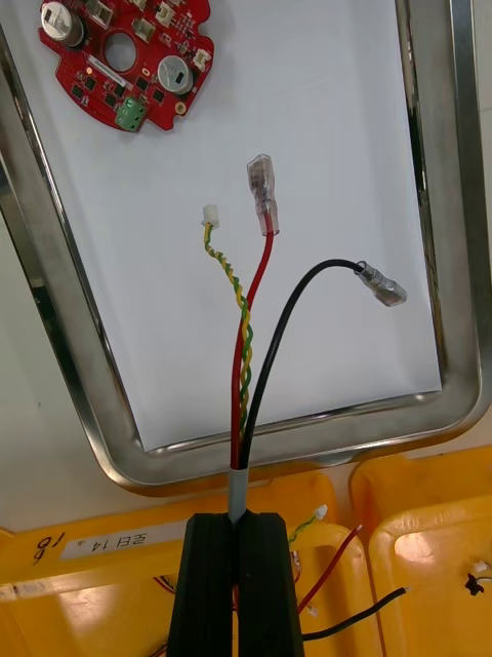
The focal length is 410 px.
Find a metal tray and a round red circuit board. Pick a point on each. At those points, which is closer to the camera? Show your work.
Metal tray: pixel (438, 51), depth ≈ 20.2 cm
Round red circuit board: pixel (87, 76), depth ≈ 22.3 cm
Comparison: 20.2 < 22.3
Closer to the camera: metal tray
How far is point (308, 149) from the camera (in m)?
0.235
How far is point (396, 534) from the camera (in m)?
0.231
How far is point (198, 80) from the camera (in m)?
0.218
